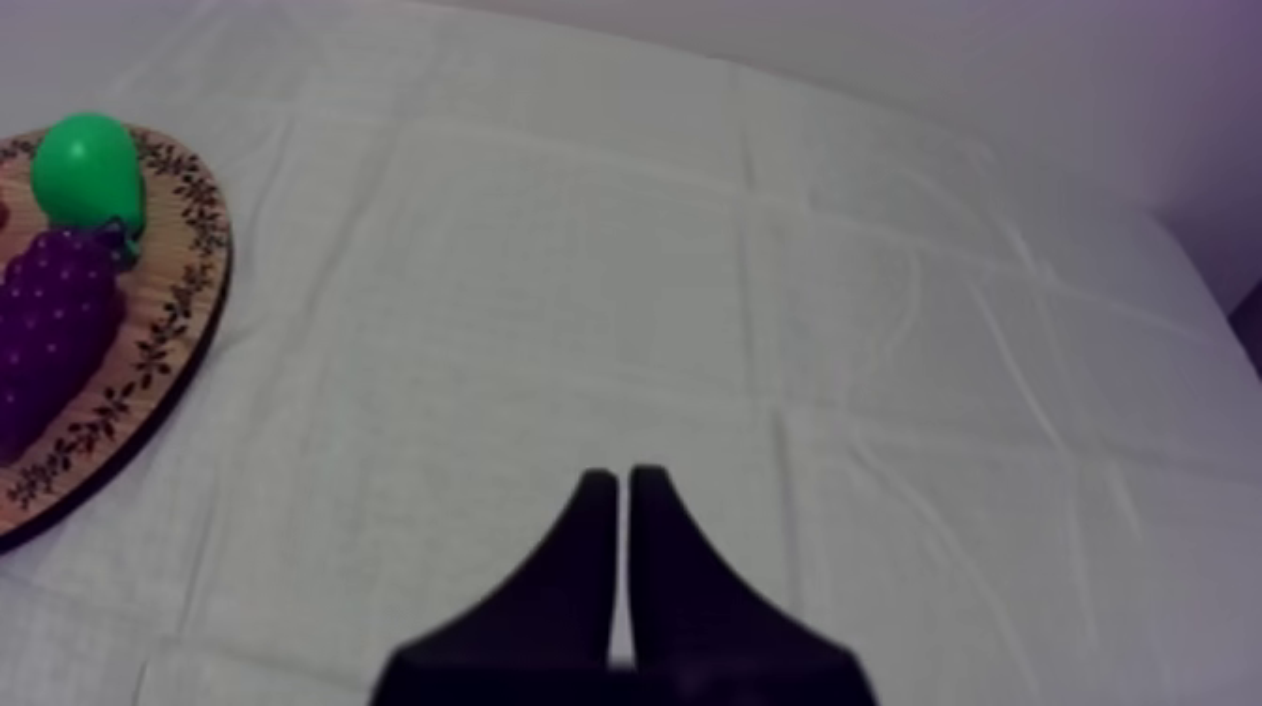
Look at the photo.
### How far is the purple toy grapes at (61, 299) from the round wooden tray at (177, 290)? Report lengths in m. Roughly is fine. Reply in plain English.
A straight line from the purple toy grapes at (61, 299) to the round wooden tray at (177, 290) would be 0.07 m long.

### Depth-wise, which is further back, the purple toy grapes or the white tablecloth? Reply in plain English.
In terms of distance to the camera, between the purple toy grapes and the white tablecloth the larger belongs to the white tablecloth.

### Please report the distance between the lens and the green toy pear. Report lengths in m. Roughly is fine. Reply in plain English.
The distance from the camera to the green toy pear is 0.29 m.

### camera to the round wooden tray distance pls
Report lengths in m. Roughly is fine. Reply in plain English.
Relative to the camera, the round wooden tray sits at a depth of 0.31 m.

